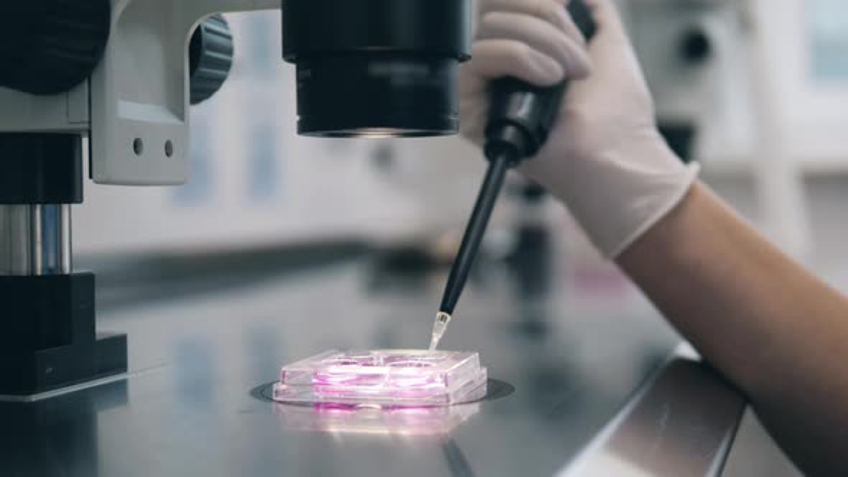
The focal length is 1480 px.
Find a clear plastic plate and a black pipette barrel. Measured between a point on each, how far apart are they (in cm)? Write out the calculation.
Clear plastic plate: at (384, 378), depth: about 52.1 cm
Black pipette barrel: at (475, 232), depth: about 56.7 cm
Difference across the image: about 6.1 cm
Depth difference = 56.7 - 52.1 = 4.6 cm
Straight-line distance = sqrt(difference across the image^2 + depth difference^2) = sqrt(6.1^2 + 4.6^2) = 7.6 cm
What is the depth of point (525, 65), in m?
0.690
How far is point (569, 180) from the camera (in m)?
0.786
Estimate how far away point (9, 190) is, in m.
0.549
